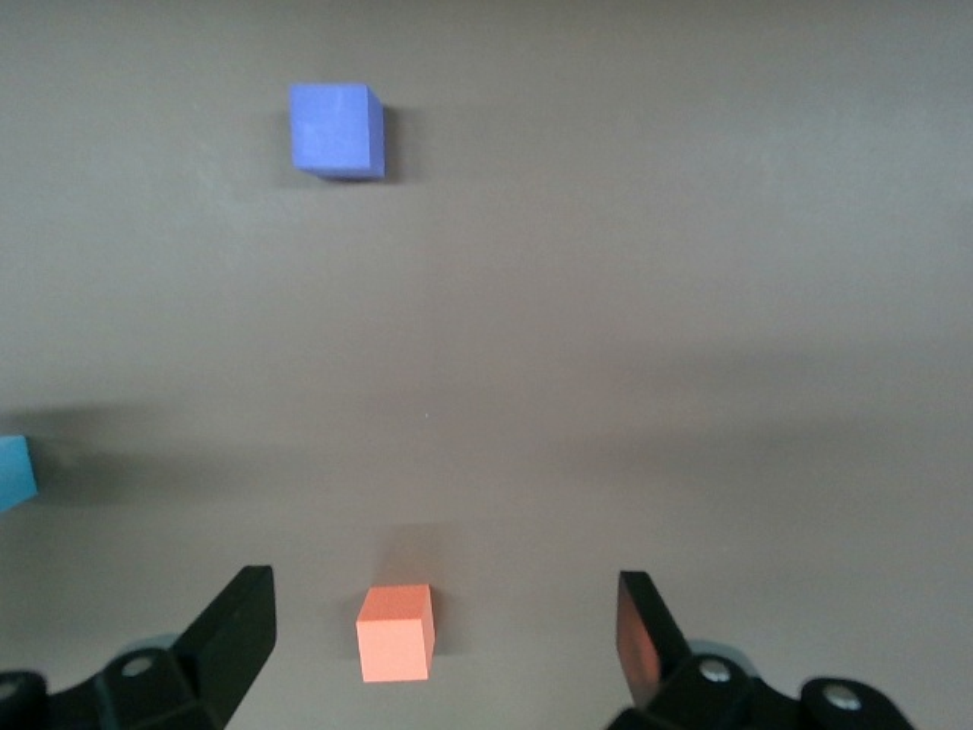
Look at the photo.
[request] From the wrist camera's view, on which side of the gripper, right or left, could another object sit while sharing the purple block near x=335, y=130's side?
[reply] Left
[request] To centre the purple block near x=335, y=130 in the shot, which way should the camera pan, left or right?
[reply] Left
